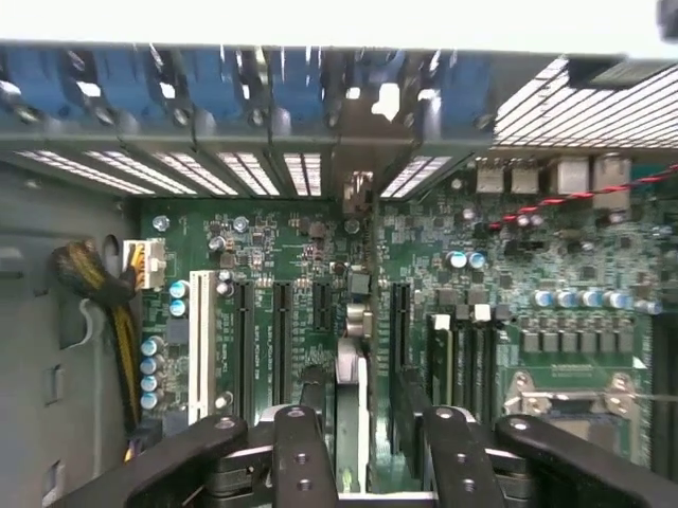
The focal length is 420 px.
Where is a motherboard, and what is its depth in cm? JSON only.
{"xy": [519, 302], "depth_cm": 22.5}
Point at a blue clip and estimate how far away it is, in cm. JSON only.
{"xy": [125, 71], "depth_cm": 9.7}
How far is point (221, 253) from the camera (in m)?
0.221
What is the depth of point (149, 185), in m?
0.182
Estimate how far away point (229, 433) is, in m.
0.094
